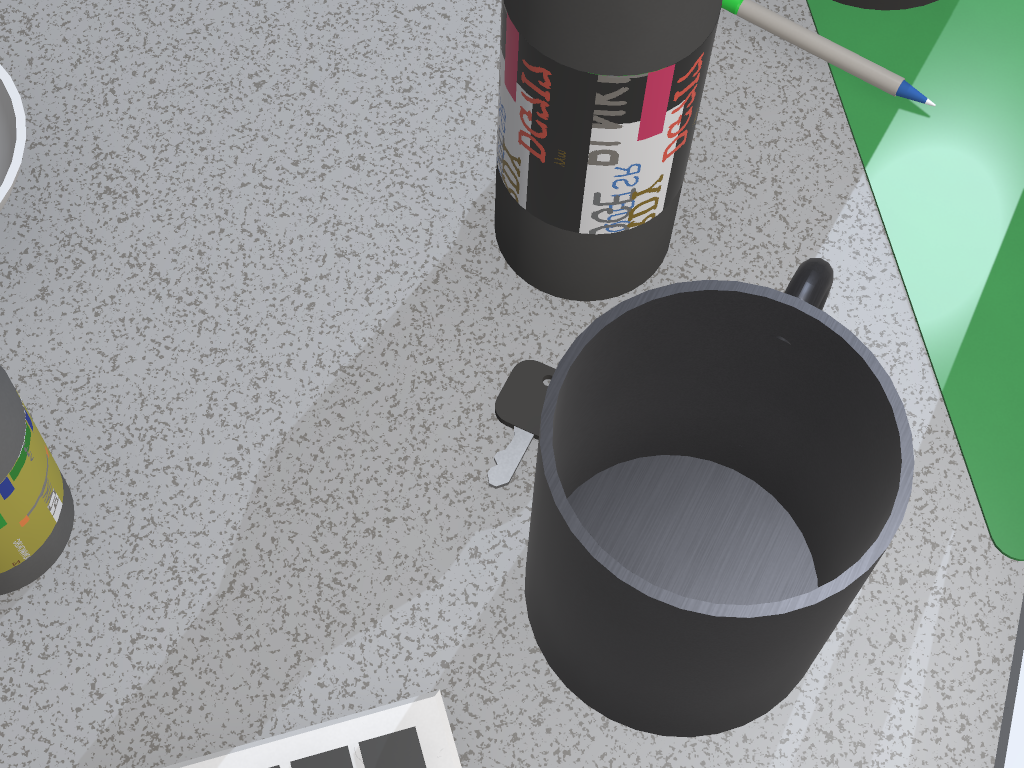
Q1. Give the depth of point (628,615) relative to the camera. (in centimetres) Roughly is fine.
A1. Maybe 37 cm.

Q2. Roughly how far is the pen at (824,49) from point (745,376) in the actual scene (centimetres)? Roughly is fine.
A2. Around 18 cm, point to point.

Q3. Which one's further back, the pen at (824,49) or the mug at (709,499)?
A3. The farther one is the pen.

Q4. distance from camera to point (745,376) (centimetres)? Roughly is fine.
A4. About 43 cm.

